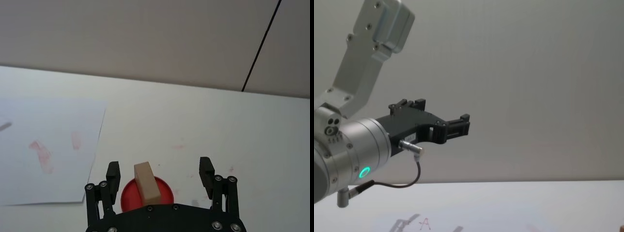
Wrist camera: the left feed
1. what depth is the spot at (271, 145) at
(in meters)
0.330 m
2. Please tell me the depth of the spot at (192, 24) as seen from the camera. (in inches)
13.7 in
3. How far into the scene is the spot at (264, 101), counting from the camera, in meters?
0.412 m
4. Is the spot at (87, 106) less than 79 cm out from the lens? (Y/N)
Y
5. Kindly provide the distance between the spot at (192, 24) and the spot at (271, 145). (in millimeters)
259 mm
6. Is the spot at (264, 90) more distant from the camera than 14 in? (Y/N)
Y
